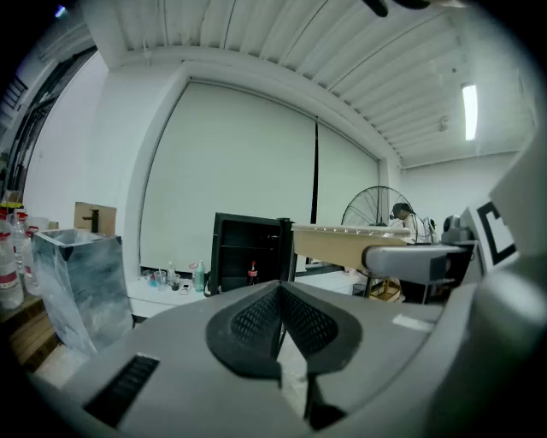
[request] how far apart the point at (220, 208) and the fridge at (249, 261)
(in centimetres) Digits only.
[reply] 55.5
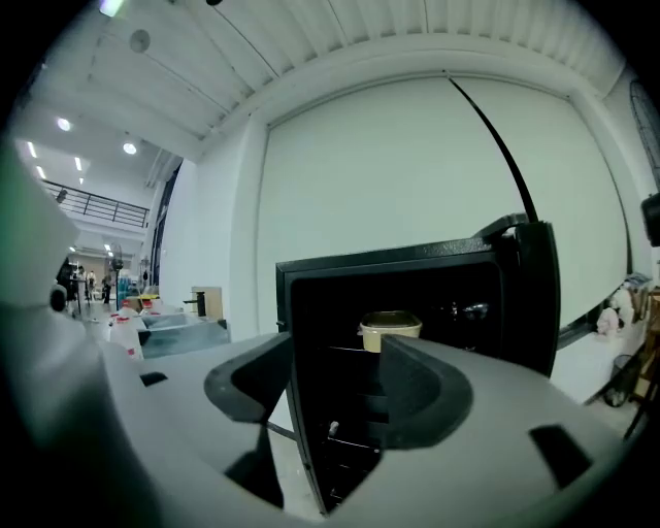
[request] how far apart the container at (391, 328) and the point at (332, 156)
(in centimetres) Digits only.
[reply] 108.0
